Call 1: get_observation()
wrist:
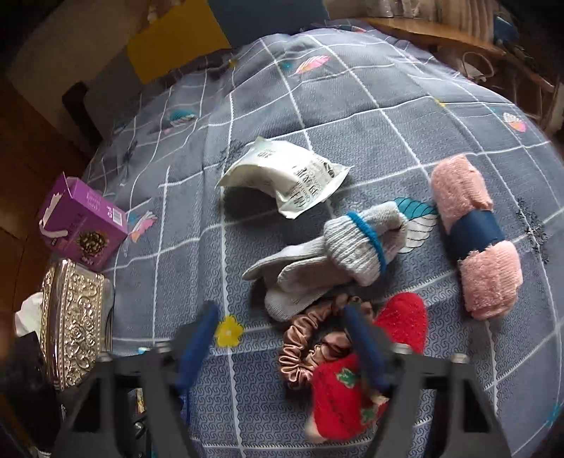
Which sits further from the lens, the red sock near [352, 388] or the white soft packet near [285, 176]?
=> The white soft packet
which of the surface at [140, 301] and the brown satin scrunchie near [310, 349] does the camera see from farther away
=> The surface at [140, 301]
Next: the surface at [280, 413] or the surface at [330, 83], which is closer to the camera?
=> The surface at [280, 413]
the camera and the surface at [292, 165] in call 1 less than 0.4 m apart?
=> Yes
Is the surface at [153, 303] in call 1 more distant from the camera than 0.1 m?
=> Yes
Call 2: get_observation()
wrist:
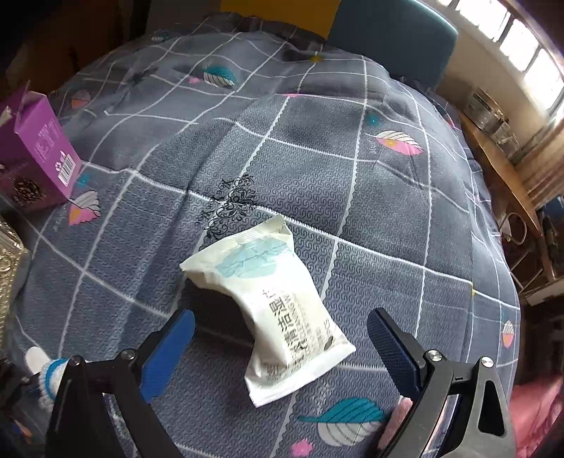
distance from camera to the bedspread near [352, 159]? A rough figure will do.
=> About 0.22 m
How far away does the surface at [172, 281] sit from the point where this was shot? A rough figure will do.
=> About 0.15 m
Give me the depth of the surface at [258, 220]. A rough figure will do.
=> About 0.18 m
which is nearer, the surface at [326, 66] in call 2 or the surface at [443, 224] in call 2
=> The surface at [443, 224] in call 2
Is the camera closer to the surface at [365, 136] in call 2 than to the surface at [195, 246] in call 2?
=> No
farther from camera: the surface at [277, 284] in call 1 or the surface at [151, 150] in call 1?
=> The surface at [151, 150] in call 1
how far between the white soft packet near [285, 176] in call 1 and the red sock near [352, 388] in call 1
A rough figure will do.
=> About 0.16 m
